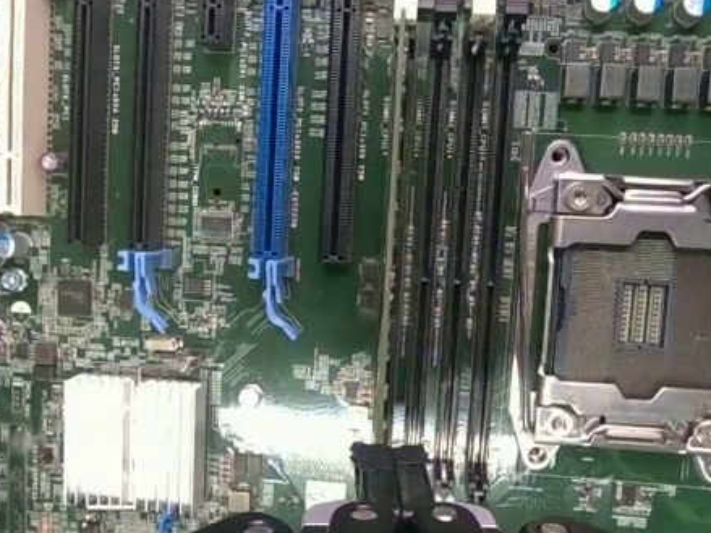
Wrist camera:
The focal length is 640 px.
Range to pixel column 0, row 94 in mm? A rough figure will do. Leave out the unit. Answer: 196
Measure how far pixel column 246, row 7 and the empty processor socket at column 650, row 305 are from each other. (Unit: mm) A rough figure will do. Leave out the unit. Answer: 156
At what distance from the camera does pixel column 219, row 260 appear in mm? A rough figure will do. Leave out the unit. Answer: 208
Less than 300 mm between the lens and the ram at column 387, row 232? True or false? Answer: True.
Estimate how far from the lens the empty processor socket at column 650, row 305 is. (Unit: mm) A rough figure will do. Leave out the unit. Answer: 194
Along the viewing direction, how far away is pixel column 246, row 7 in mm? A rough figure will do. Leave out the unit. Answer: 202
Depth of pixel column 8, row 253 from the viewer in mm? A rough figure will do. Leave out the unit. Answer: 207
